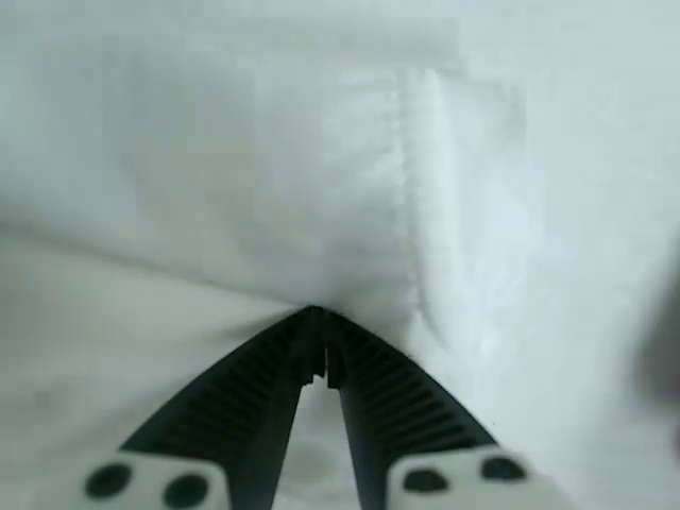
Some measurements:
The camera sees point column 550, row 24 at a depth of 4 in.
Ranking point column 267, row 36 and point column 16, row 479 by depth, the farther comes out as point column 16, row 479.
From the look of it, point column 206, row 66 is 4 in from the camera.
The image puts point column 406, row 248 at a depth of 5 in.
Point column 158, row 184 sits 5 in from the camera.
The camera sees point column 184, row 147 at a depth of 5 in.
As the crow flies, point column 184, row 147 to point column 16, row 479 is 4 in.
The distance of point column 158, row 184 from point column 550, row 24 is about 4 in.
